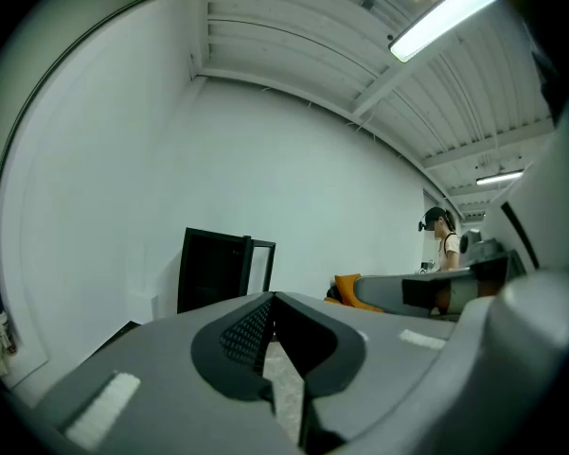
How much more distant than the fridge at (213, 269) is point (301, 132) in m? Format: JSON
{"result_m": 0.40}
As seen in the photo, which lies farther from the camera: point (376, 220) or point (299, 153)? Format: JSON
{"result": "point (376, 220)"}
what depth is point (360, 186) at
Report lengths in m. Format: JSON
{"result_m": 1.61}
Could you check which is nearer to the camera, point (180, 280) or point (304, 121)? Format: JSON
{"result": "point (180, 280)"}
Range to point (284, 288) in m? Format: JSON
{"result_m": 1.28}
